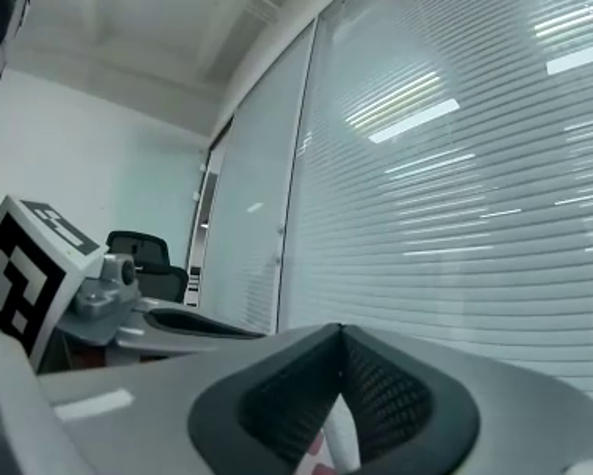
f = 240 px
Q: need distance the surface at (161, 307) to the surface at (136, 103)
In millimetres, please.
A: 3253 millimetres
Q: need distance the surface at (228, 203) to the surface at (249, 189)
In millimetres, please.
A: 298 millimetres
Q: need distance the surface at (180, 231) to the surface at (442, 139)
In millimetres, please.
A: 2584 millimetres
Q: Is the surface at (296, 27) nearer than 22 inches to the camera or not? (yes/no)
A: no
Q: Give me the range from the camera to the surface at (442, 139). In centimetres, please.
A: 37.9 centimetres
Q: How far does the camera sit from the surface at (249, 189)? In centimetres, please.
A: 115.9 centimetres
